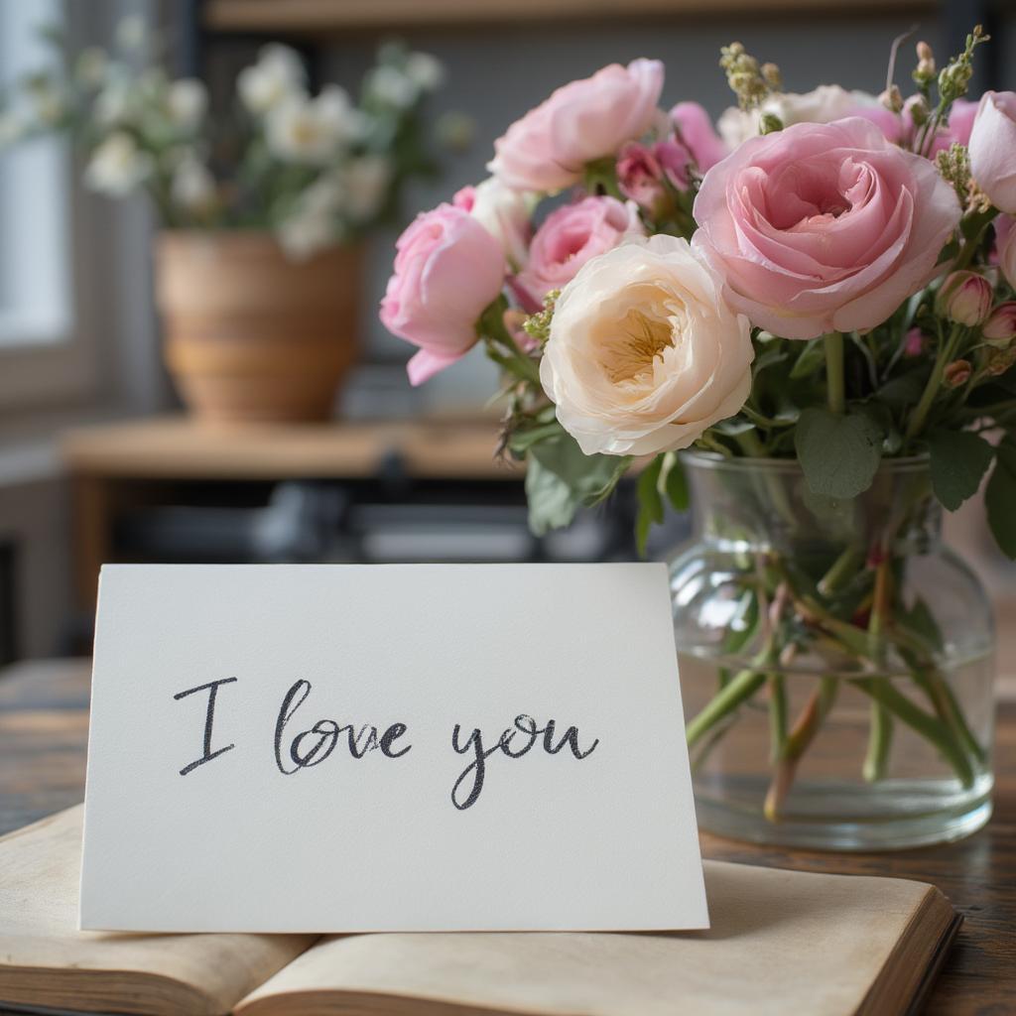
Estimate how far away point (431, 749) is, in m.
0.662
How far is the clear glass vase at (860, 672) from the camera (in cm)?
74.9
